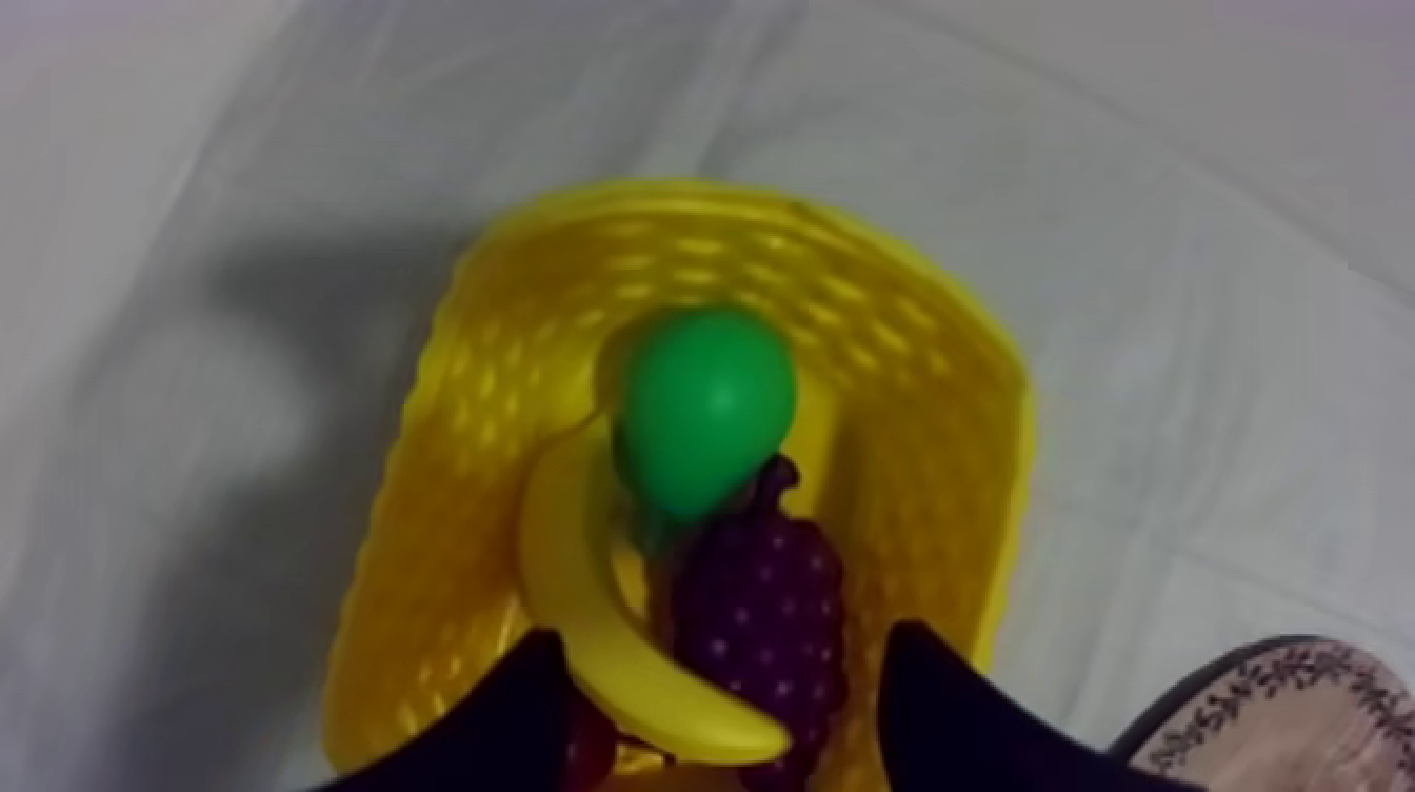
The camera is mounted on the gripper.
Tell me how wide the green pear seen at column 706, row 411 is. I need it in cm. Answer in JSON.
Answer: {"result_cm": 6.1}
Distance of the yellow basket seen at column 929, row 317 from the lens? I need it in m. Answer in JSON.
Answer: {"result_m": 0.259}
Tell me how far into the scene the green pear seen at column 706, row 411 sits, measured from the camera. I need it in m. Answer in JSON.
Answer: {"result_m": 0.273}
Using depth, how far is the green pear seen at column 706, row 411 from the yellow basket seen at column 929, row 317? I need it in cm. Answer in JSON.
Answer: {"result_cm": 8.0}
